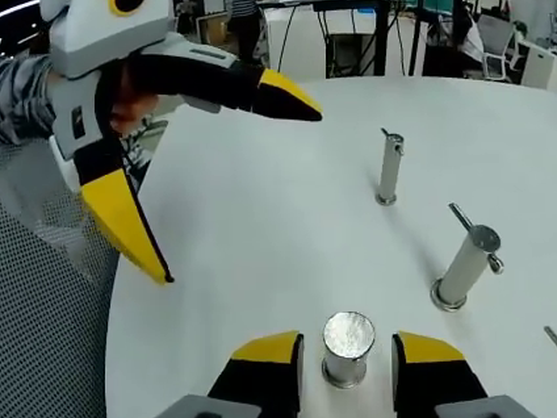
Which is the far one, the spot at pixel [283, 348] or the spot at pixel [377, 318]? The spot at pixel [377, 318].
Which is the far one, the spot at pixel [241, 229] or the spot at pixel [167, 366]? The spot at pixel [241, 229].
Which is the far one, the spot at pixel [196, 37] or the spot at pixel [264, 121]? The spot at pixel [196, 37].
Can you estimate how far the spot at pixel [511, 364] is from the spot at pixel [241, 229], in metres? Approximately 0.227 m.
